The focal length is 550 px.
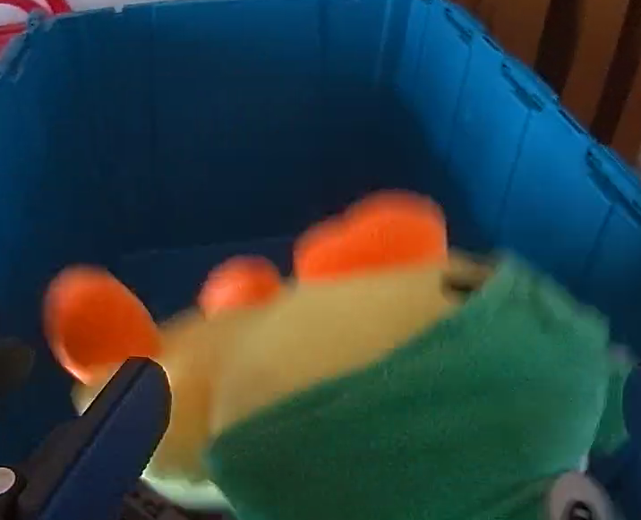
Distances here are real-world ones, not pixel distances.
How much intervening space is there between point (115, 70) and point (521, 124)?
0.384 meters

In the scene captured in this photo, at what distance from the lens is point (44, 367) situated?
0.355 metres

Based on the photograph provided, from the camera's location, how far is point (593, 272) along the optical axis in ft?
0.966

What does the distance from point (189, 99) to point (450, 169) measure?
0.270 meters

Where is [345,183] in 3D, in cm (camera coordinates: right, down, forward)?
(2.8, -8.9, 63.5)

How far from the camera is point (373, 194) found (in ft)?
2.135

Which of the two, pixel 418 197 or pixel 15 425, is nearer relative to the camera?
pixel 15 425

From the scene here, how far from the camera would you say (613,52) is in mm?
703

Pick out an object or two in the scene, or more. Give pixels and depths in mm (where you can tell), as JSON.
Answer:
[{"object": "crate", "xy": [194, 127], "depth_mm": 554}, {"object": "blurred duck plush", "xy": [409, 413]}]

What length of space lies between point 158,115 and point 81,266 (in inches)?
6.74

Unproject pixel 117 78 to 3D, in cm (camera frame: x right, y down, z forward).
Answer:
(-20.6, -17.3, 50.2)

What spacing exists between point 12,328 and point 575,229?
1.178 ft

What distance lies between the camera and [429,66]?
1.597 ft

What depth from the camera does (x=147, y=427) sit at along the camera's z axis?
0.359 feet

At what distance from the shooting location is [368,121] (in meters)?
0.587

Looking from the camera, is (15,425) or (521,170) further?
(521,170)

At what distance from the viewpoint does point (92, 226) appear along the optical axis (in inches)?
21.14

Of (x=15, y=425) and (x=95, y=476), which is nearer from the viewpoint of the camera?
(x=95, y=476)
